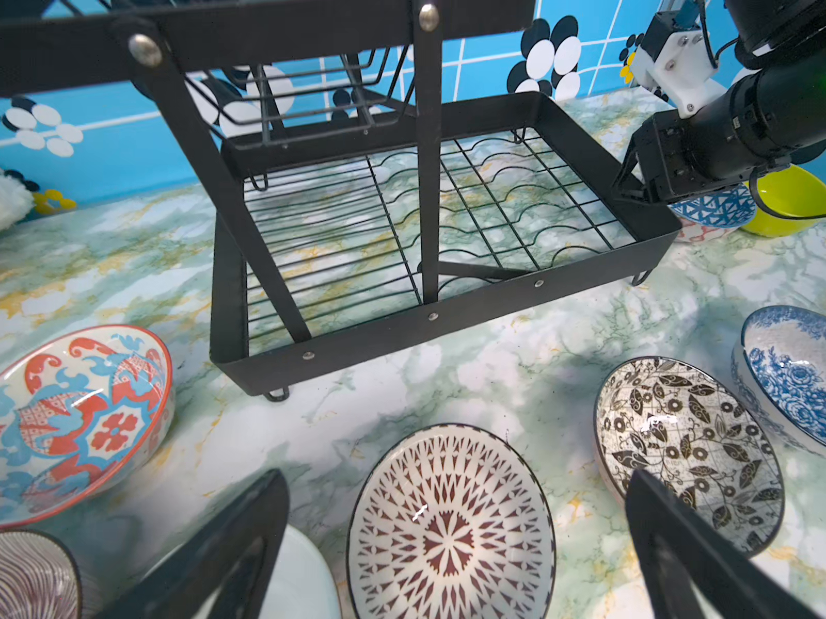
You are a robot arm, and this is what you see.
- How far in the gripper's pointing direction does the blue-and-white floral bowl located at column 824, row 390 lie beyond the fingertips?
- Approximately 0.170 meters.
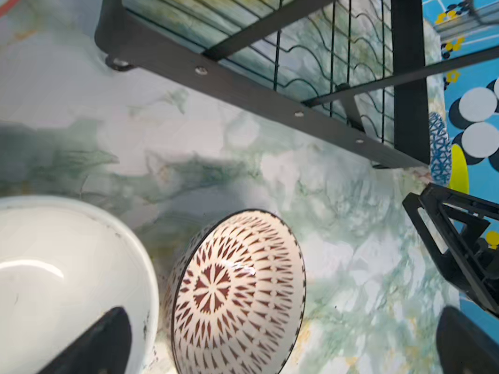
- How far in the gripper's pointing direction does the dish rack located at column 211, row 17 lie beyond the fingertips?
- Approximately 0.251 meters.
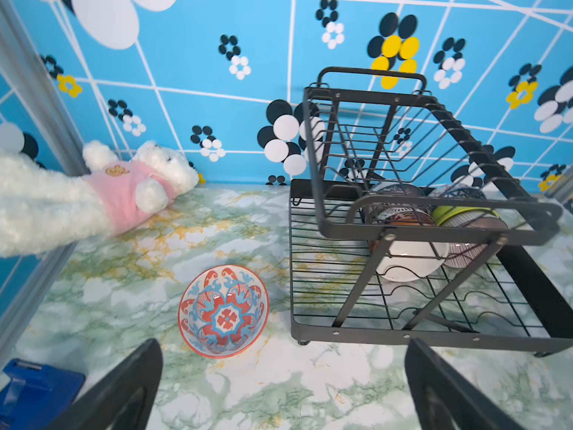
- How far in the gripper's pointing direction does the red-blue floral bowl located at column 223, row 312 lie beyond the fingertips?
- Approximately 0.221 meters.
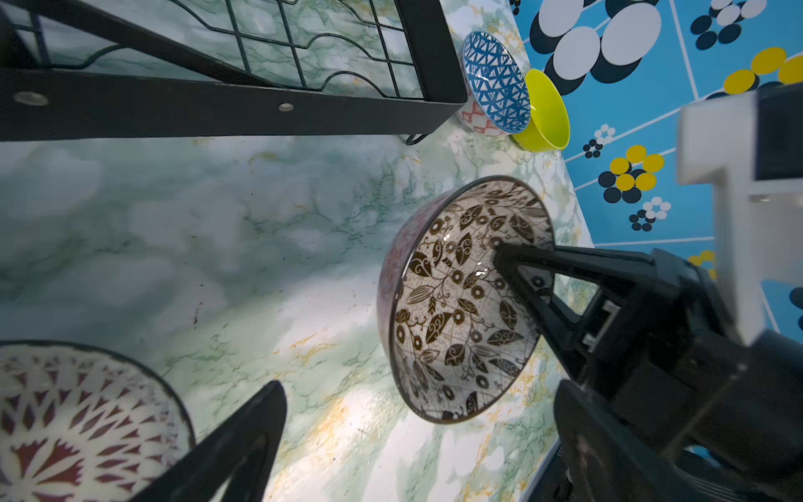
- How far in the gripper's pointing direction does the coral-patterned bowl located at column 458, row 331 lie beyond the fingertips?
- Approximately 0.079 meters.
